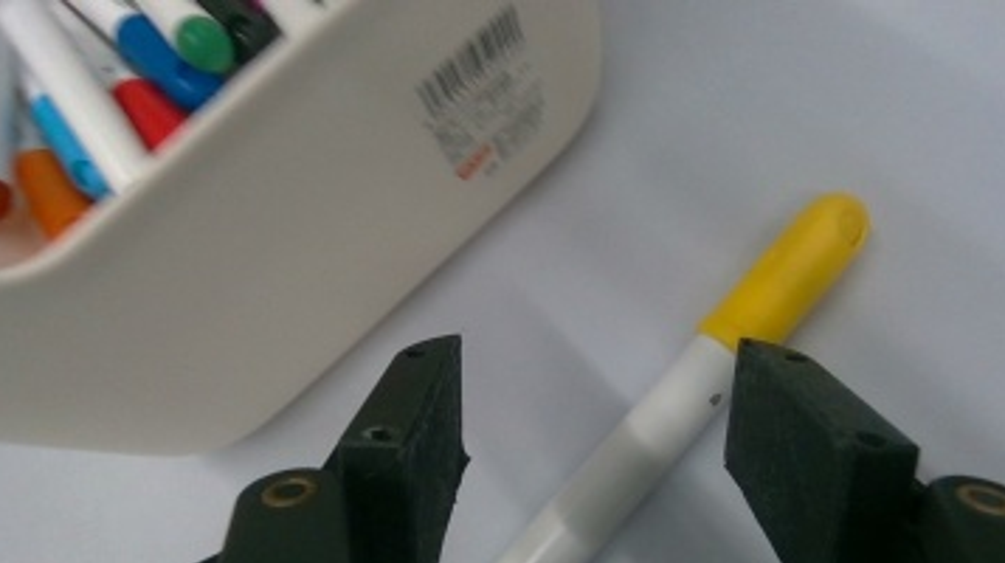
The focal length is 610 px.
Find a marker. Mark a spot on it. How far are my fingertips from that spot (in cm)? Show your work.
Where the fingertips would meet: at (586, 374), depth ~ 11.2 cm
Marker: at (674, 409), depth ~ 13.3 cm
Forward = object depth - fingertip depth = 13.3 - 11.2 = 2.1 cm
Right of the fingertips ~ 2.1 cm
Down from the fingertips ~ 0.9 cm
Distance = sqrt(forward**2 + right**2 + down**2) = sqrt(2.1**2 + 2.1**2 + 0.9**2) = 3.1 cm
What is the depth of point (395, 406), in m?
0.080
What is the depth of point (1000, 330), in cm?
13.5
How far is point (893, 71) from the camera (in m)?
0.159
